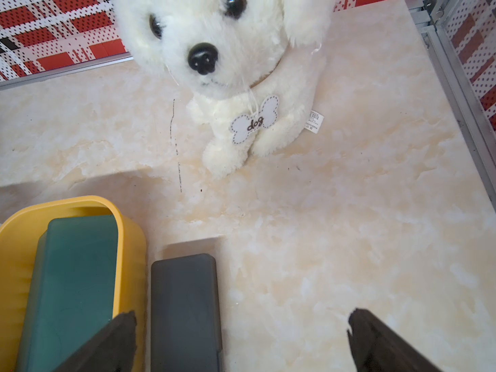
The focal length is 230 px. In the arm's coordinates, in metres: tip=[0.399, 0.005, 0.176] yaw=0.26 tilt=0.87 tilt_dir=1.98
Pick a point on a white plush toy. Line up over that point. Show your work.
White plush toy: pixel (241, 50)
Where the gripper would land: (266, 313)
Error right in the image ≈ 0.000 m
Error up in the image ≈ 0.146 m
Image right, in the arm's axes = (cos(yaw), sin(yaw)) = (cos(0.26), sin(0.26)) = (0.966, 0.257)
Image up, in the arm's axes = (-sin(yaw), cos(yaw)) = (-0.257, 0.966)
Move = error right * image right + error up * image up = 0.000 * (0.966, 0.257) + 0.146 * (-0.257, 0.966) = (-0.038, 0.141) m
Goal = tip + move = (0.399, 0.005) + (-0.038, 0.141) = (0.361, 0.146) m
Distance to move = sqrt((-0.038)^2 + 0.141^2) = 0.146 m
Lined up before the move (within 0.02 m)? 0.146 >= 0.02, so no
